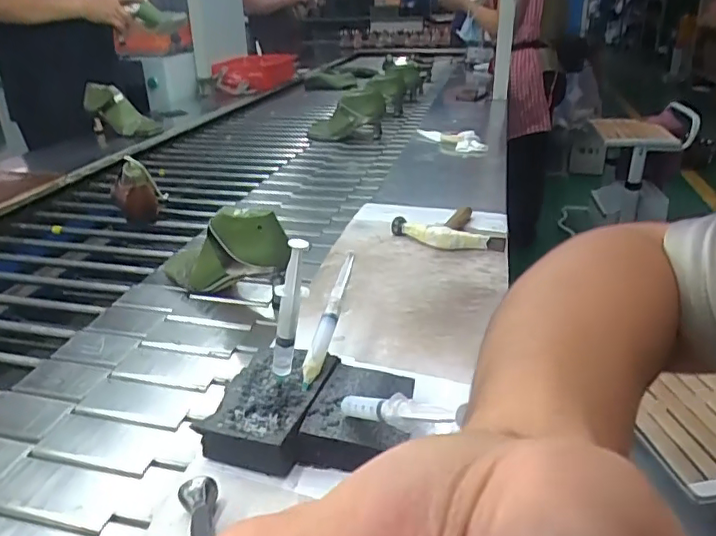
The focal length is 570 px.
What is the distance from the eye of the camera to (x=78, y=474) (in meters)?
0.537

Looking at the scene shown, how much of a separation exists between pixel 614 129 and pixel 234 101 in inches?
62.39

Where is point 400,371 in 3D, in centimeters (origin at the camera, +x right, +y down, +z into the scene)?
(4.3, 10.5, 57.6)

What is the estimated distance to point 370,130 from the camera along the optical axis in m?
1.714

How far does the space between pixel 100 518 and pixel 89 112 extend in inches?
58.02

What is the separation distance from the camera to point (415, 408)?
392 mm

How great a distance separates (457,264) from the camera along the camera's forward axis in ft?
2.632

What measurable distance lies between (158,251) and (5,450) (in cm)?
48.9

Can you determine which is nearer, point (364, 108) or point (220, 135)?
point (364, 108)

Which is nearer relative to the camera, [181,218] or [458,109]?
[181,218]

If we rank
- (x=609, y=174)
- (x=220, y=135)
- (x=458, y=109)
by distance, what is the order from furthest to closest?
(x=609, y=174) > (x=458, y=109) > (x=220, y=135)

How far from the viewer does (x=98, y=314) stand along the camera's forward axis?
81.1 cm

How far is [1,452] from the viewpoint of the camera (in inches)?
22.17

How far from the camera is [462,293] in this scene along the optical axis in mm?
720

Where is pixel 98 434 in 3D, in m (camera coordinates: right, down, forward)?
(-0.266, 0.171, 0.585)

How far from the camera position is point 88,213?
119.6 centimetres

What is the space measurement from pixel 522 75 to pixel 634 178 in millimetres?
646

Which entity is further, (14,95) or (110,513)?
(14,95)

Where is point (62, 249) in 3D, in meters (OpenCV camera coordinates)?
(-0.523, -0.033, 1.008)

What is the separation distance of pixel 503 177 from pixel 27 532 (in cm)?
92.8

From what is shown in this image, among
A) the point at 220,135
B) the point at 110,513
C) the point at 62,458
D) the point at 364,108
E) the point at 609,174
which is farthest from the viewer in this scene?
the point at 609,174

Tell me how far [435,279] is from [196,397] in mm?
330

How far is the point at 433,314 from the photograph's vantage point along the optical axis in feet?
2.205
